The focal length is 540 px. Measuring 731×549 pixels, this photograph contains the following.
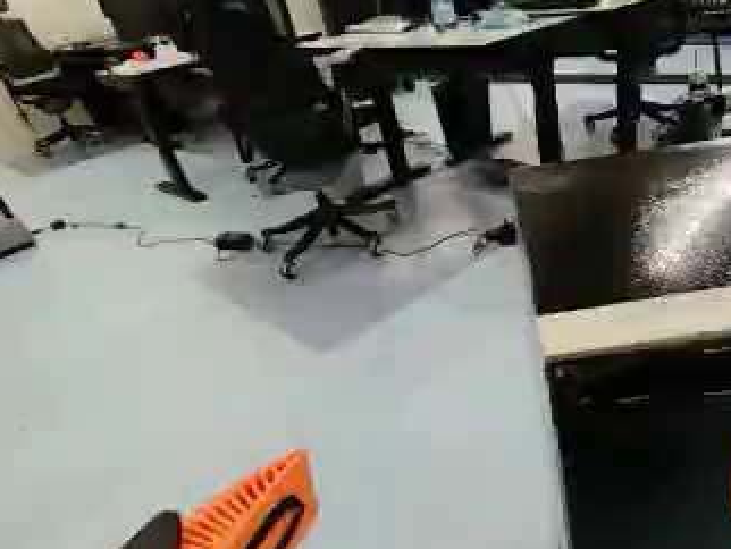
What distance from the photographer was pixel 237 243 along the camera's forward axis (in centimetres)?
307.1

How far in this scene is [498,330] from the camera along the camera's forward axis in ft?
5.84

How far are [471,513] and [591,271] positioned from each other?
3.023 ft

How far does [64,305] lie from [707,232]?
306.8 centimetres

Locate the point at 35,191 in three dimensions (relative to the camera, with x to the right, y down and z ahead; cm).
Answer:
(-258.8, -62.5, 546.1)

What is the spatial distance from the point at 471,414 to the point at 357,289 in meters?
0.97

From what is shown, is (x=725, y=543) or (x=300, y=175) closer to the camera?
(x=725, y=543)

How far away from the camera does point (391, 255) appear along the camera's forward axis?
253.9 cm

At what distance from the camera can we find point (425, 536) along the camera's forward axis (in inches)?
45.12

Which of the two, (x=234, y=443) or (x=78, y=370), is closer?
(x=234, y=443)

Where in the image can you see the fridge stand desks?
[514, 46]

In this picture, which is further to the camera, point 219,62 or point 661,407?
point 219,62

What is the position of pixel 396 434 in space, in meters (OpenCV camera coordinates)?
(0.078, 0.434, 1.471)

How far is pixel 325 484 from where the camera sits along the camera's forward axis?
54.84 inches

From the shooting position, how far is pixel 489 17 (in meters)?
2.15

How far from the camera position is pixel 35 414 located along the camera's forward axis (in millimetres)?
2148

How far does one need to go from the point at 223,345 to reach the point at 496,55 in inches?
55.47

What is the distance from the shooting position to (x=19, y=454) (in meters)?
1.95
